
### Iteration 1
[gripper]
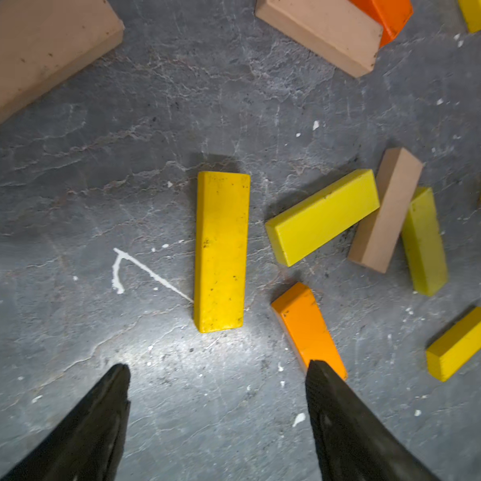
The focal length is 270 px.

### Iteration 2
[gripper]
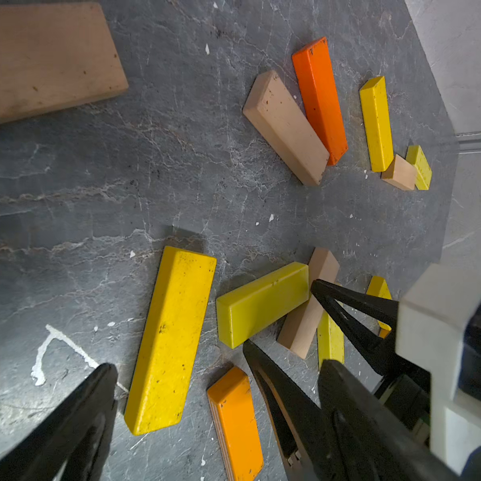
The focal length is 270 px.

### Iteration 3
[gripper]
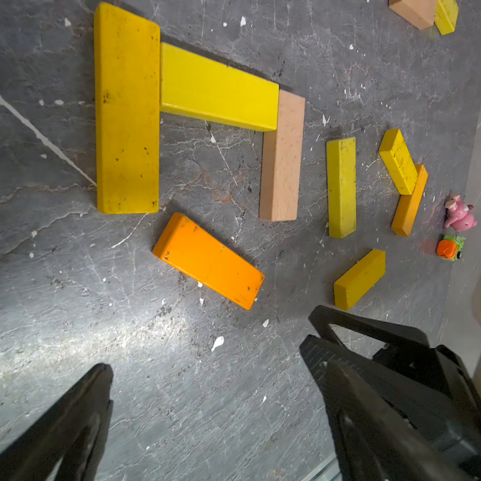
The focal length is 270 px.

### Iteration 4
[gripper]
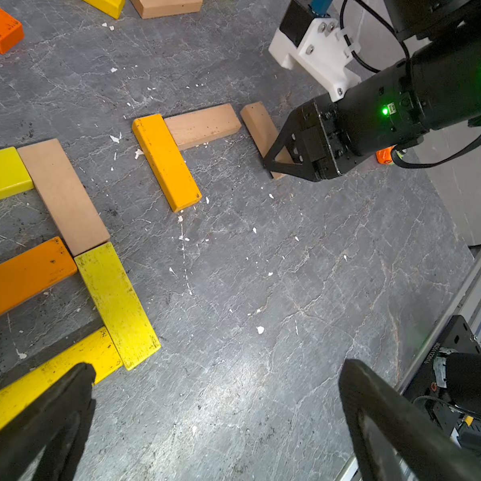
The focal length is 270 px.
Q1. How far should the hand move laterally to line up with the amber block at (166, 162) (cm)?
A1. Left 4.9 centimeters.

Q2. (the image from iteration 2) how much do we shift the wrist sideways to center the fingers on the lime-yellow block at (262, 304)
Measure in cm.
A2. Right 3.0 centimeters.

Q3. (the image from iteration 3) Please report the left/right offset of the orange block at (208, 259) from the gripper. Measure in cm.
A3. Left 0.6 centimeters.

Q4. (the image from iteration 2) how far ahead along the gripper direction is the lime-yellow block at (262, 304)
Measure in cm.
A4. 8.0 centimeters.

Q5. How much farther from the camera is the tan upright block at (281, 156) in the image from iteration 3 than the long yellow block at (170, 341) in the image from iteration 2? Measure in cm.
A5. 5.7 centimeters.

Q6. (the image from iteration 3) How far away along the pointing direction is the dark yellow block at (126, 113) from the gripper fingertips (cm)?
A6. 7.9 centimeters.

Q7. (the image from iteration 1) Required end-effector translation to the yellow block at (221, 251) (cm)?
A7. Right 0.1 centimeters, up 0.7 centimeters, forward 7.3 centimeters.

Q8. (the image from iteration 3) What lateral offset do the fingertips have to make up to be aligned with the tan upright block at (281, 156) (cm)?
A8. Right 4.6 centimeters.

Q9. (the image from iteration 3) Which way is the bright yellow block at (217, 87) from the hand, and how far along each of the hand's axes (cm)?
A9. Left 0.0 centimeters, up 8.7 centimeters, forward 11.5 centimeters.

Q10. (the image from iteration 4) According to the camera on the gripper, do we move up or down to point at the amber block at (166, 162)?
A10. Up.

